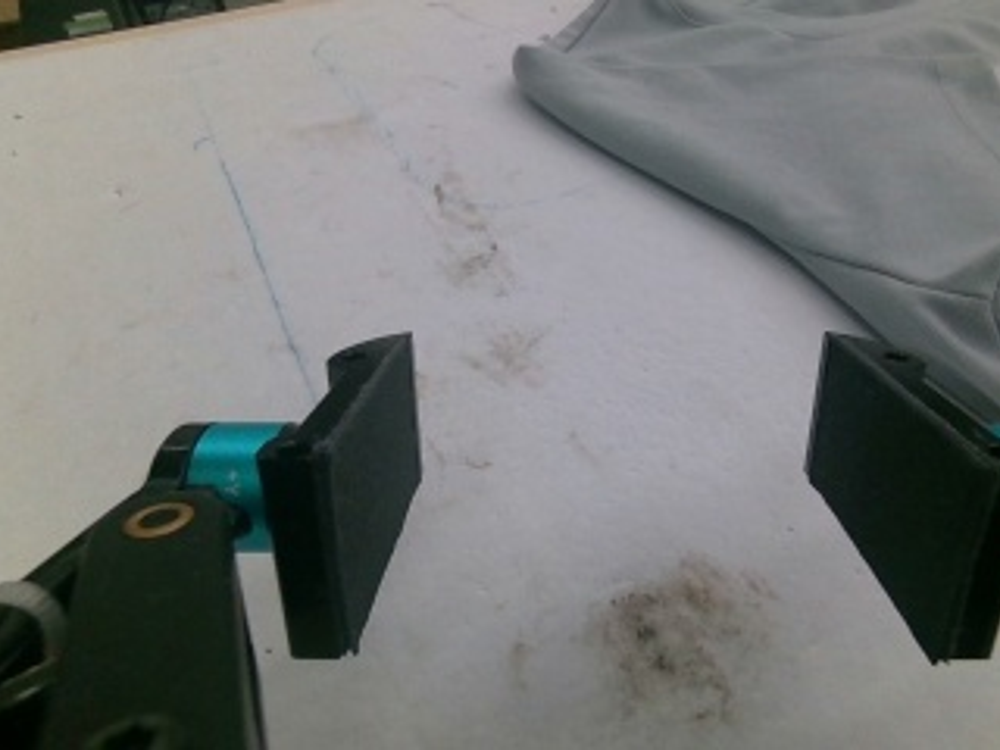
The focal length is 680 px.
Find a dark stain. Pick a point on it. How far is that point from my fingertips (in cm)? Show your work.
Where the fingertips would meet: at (618, 413), depth ~ 11.2 cm
Dark stain: at (682, 629), depth ~ 11.8 cm
Ahead = object depth - fingertip depth = 11.8 - 11.2 = 0.6 cm
Right of the fingertips ~ 1.2 cm
Down from the fingertips ~ 3.8 cm
Total distance = sqrt(ahead**2 + right**2 + down**2) = sqrt(0.6**2 + 1.2**2 + 3.8**2) = 4.0 cm
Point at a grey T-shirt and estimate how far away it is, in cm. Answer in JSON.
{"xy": [957, 148], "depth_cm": 20.4}
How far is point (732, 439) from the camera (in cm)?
14.7
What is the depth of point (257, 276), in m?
0.19
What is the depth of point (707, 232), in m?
0.20
